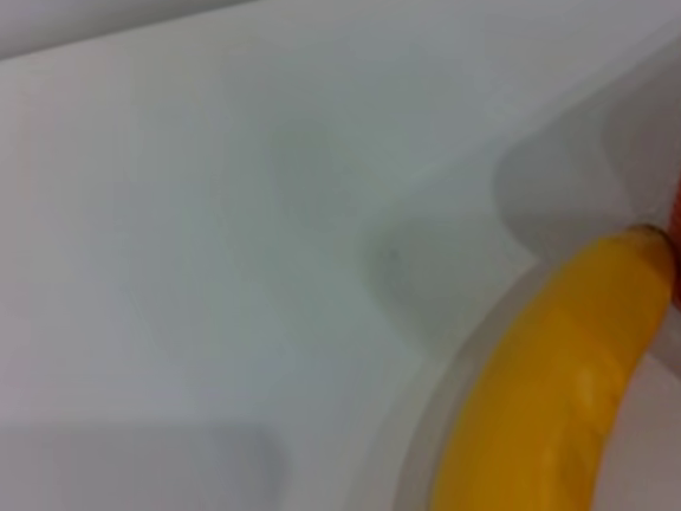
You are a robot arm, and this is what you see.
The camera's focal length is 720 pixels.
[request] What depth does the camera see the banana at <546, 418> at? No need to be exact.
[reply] Around 20 cm.
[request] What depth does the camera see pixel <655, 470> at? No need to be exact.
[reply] Around 24 cm.
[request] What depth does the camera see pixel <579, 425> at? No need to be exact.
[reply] Around 20 cm.
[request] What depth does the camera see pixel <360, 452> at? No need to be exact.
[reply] Around 22 cm.
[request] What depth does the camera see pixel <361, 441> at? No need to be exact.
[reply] Around 23 cm.
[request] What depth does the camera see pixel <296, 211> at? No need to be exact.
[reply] Around 27 cm.
